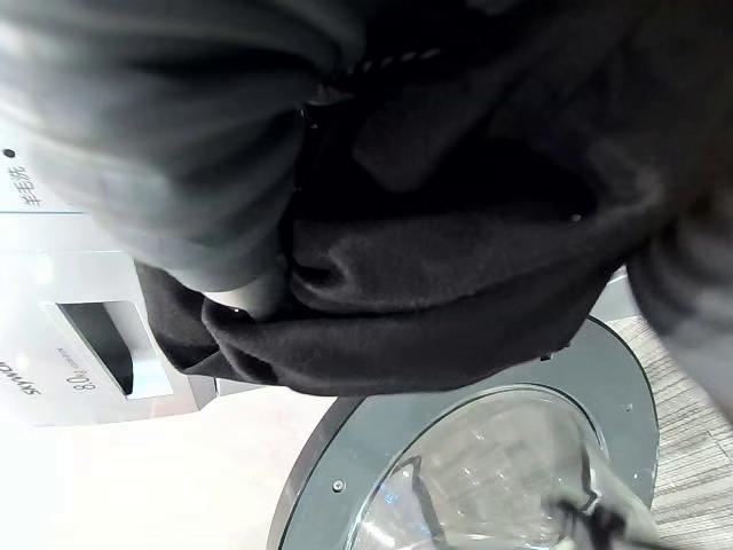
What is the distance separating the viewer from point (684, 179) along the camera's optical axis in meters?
0.078

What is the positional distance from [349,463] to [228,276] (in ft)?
0.732

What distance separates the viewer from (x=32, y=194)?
6.05 inches

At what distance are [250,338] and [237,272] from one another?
0.070ft

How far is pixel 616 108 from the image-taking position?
0.069 metres

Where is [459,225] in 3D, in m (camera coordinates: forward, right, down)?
(0.076, 0.023, -0.014)

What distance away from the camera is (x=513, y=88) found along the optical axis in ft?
0.231

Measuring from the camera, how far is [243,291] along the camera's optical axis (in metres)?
0.085

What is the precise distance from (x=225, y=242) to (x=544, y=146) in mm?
69

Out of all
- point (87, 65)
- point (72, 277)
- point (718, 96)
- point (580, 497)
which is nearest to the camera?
point (87, 65)

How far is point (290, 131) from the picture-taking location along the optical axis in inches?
2.56

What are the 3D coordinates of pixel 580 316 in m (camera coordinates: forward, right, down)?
(0.102, 0.065, 0.007)

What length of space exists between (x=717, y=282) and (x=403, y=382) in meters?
0.081

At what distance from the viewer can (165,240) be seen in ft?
0.213

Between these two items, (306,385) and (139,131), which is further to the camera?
(306,385)

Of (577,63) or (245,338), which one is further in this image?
(245,338)

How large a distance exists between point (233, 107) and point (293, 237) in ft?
0.104

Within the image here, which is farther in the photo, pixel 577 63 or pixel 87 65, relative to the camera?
pixel 577 63

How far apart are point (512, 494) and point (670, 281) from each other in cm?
26.3

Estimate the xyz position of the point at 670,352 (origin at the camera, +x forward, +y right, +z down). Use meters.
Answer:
(0.104, 0.093, 0.018)

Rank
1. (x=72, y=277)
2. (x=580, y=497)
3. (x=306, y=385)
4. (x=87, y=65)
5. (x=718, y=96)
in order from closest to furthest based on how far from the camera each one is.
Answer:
(x=87, y=65)
(x=718, y=96)
(x=306, y=385)
(x=72, y=277)
(x=580, y=497)

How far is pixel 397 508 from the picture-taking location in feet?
0.908

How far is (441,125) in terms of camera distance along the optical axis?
0.245ft
